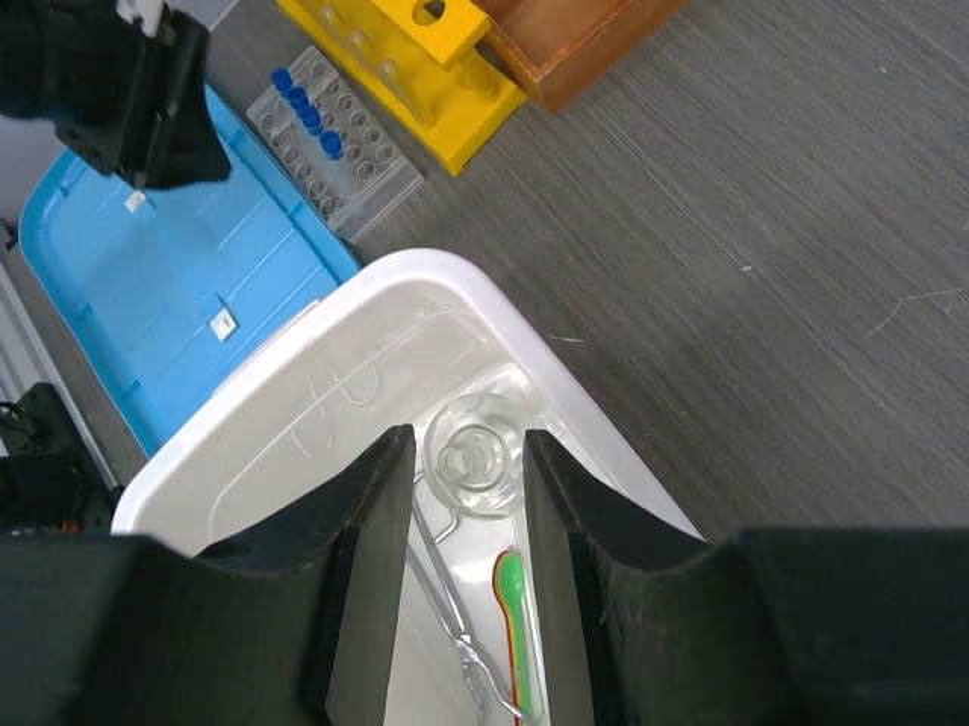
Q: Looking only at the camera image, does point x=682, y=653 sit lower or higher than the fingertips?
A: lower
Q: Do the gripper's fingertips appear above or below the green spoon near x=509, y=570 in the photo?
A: above
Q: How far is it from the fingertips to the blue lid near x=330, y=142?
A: 30.2 centimeters
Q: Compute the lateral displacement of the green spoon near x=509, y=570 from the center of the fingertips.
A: 2.4 centimeters right
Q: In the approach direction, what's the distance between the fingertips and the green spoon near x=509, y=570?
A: 6.9 centimeters
